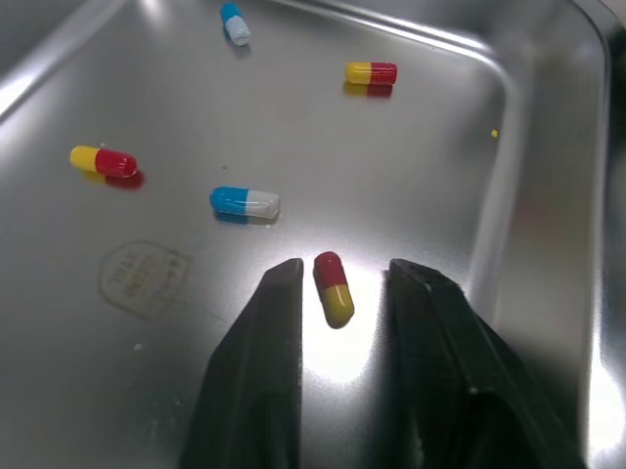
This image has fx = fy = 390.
Question: How much deeper does the spot at (4, 109) sit in the image than the spot at (380, 266)? I need it in cm. Roughly is fine.
Answer: 2

Question: How much distance separates the camera from the spot at (503, 40)? I need it in cm. Roughly is fine.
Answer: 14

Question: Depth of the spot at (238, 220) from the viewer? I need it in cm. Roughly is fine.
Answer: 11

Question: Depth of the spot at (323, 169) from the viewer? I need it in cm. Roughly is fine.
Answer: 12

